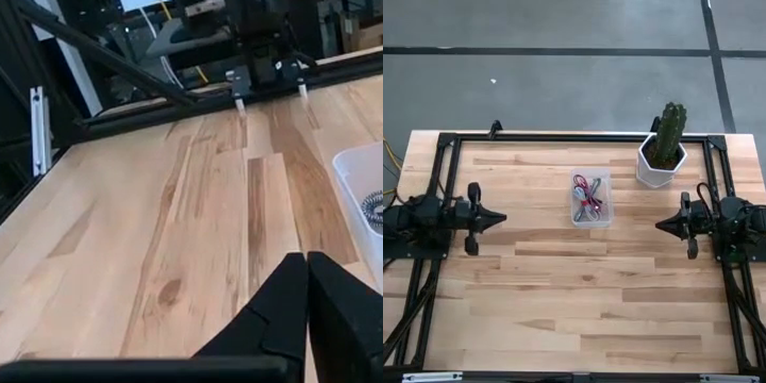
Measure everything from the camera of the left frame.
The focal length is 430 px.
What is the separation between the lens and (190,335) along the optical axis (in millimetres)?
306

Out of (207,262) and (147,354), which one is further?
(207,262)

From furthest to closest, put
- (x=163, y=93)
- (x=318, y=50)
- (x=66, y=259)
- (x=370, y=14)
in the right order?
(x=370, y=14) > (x=318, y=50) > (x=163, y=93) > (x=66, y=259)

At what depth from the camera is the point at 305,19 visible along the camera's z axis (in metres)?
1.017

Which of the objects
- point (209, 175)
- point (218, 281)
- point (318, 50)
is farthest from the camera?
point (318, 50)

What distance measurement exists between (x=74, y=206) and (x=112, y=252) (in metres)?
0.146

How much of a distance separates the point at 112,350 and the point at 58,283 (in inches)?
4.79

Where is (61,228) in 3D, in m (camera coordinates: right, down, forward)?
(-0.145, 0.043, 0.518)

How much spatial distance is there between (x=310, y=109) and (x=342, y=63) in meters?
0.176

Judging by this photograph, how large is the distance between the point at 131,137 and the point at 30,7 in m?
0.238

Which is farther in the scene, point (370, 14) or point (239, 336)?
point (370, 14)

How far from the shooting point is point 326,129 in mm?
537

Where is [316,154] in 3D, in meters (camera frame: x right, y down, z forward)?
(0.148, -0.044, 0.483)

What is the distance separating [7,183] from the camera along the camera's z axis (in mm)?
801

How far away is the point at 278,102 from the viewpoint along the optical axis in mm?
672

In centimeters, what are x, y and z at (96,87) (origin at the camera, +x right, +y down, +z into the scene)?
(-78.0, -88.2, 379.3)

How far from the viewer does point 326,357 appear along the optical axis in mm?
77

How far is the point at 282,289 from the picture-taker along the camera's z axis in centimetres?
7.9

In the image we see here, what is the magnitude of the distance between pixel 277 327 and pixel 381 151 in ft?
1.017

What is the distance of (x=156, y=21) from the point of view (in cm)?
306.0

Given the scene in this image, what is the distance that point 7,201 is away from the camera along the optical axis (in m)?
0.635

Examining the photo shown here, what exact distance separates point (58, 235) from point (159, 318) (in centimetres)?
21.4

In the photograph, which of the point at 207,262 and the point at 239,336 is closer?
the point at 239,336
